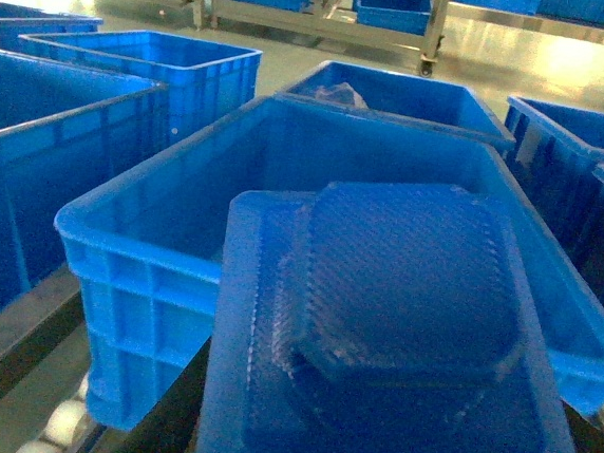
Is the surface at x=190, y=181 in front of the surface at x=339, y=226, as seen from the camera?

no

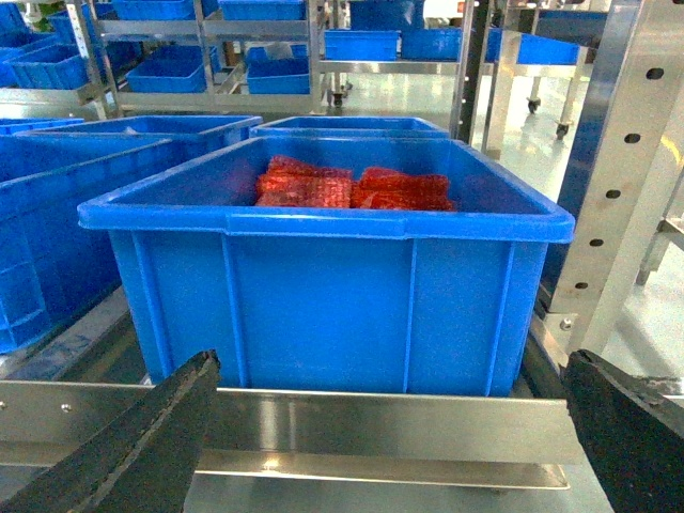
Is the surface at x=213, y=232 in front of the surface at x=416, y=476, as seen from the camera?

yes

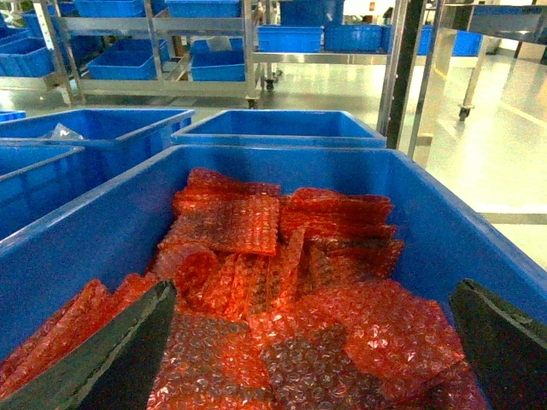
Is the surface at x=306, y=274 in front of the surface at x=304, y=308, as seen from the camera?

no

